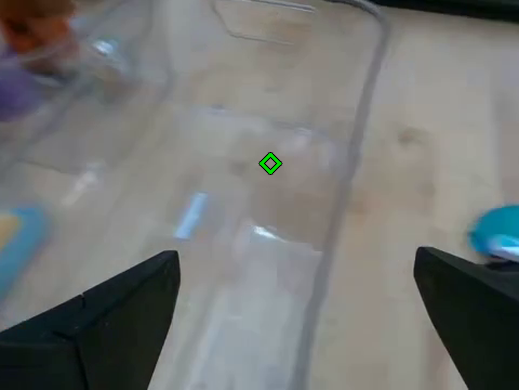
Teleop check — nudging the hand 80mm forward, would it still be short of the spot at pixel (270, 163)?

Yep

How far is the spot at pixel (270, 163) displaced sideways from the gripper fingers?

4mm to the left, more or less.

